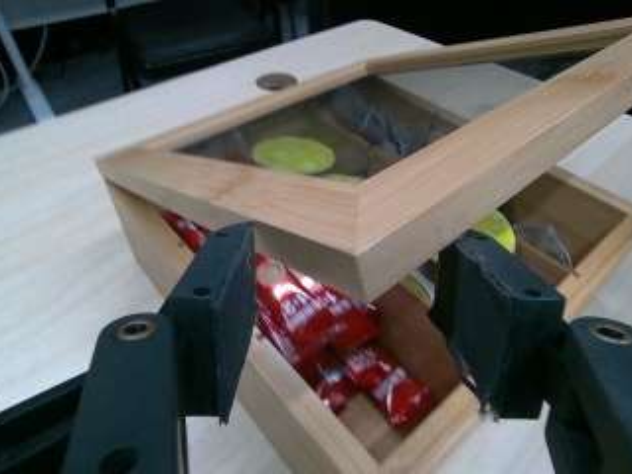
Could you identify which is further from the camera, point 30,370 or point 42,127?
point 42,127

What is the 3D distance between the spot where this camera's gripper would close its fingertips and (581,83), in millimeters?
115

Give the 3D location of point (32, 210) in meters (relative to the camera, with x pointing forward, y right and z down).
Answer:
(0.341, -0.228, -0.021)

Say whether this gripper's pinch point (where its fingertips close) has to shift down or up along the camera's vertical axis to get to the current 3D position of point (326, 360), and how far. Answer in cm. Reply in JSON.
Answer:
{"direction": "down", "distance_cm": 5.3}

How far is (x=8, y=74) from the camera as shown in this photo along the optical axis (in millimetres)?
1744

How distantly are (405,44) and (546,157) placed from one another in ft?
1.769

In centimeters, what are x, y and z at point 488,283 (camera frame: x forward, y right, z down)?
(7.4, 3.0, 0.8)

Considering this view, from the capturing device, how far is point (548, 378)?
0.227 ft

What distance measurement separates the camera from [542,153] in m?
0.116

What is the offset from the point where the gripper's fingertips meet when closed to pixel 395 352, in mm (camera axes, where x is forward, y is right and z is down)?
(113, 34, 54)

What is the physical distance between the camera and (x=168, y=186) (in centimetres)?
17.3

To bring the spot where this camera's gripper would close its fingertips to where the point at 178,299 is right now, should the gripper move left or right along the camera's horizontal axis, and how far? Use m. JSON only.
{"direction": "left", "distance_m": 0.032}

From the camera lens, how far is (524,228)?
27.5 centimetres

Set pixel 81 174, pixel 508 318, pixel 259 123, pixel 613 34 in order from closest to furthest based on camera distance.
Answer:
pixel 508 318 → pixel 613 34 → pixel 259 123 → pixel 81 174

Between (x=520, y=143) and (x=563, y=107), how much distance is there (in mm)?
38

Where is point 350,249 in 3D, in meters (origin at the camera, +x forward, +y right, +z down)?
(0.080, 0.006, 0.002)

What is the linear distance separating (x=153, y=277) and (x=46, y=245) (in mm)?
106

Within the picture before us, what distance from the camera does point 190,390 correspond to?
75 mm

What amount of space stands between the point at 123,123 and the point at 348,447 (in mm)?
403

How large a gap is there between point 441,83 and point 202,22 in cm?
114.1

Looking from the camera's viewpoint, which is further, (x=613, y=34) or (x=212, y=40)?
(x=212, y=40)

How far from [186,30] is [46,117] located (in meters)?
0.786

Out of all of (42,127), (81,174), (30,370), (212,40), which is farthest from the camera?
(212,40)

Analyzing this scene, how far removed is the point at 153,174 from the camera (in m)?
0.189

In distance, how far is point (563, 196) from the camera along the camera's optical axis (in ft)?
0.874

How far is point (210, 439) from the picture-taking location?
0.222 m
